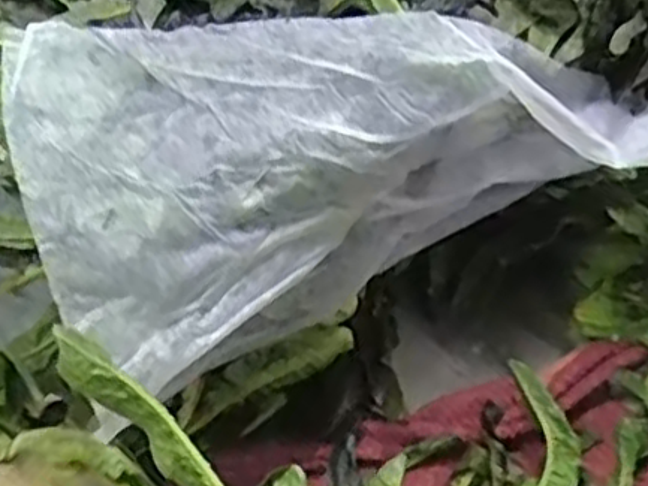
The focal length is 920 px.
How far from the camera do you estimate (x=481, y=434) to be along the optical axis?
1.878 feet

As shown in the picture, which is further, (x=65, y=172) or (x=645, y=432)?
(x=645, y=432)

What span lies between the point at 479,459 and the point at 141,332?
0.791 feet

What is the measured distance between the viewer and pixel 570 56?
1.727 ft

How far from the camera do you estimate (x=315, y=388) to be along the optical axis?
57.9 centimetres

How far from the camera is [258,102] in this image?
44.7 cm

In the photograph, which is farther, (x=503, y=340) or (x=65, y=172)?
(x=503, y=340)

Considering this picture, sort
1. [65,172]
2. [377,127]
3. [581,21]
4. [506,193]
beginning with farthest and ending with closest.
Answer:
[506,193] → [581,21] → [377,127] → [65,172]

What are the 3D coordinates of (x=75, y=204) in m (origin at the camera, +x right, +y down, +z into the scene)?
(-0.112, -0.018, 0.417)

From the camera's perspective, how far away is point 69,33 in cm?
43.5

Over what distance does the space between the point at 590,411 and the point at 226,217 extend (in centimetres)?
32.2

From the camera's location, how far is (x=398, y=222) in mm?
533

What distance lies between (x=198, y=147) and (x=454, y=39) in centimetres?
14.8

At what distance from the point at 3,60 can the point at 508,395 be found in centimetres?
36.9

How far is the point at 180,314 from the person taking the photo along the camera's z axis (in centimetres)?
43.5

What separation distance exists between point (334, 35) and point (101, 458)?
25.5cm

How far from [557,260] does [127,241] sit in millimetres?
404

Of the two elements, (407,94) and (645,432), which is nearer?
(407,94)

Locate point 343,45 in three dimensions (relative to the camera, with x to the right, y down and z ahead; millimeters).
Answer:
(10, -99, 466)

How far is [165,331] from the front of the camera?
0.433m

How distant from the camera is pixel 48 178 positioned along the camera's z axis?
41.6 centimetres

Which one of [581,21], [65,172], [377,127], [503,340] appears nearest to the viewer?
[65,172]

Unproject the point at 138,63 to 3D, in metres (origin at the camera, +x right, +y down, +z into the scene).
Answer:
(-0.087, -0.084, 0.435)
